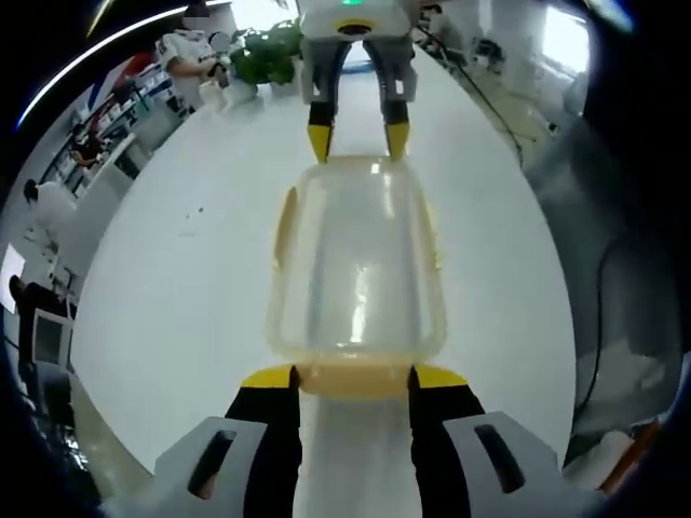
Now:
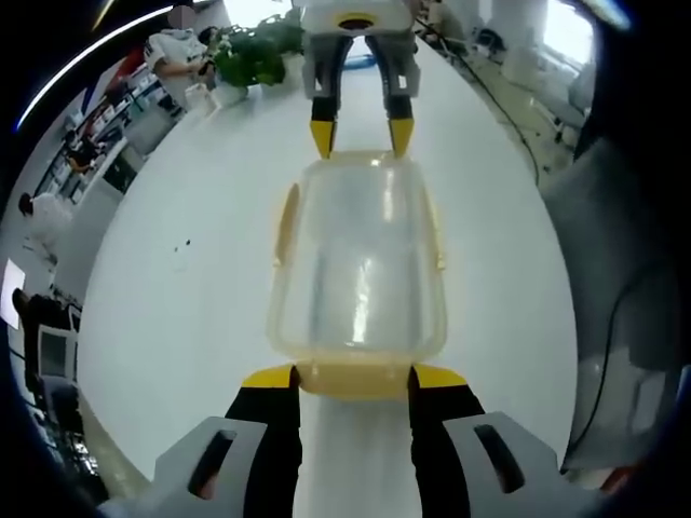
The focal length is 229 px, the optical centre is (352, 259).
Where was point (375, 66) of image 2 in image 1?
[373, 71]
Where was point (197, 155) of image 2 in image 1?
[209, 144]
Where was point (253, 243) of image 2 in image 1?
[262, 208]
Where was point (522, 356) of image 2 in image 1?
[512, 306]
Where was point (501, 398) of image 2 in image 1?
[496, 346]
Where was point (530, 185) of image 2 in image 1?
[512, 167]
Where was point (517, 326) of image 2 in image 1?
[504, 278]
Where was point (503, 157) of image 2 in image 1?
[488, 144]
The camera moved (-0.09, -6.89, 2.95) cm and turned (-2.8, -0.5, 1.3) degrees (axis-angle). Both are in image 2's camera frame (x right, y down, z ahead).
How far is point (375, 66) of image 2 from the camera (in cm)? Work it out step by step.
In image 1: (373, 71)
Lens distortion: too large to triangulate
Estimated depth ≈ 56.0 cm
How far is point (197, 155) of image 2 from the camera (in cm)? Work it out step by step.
In image 1: (209, 144)
Lens distortion: too large to triangulate
Estimated depth ≈ 45.3 cm
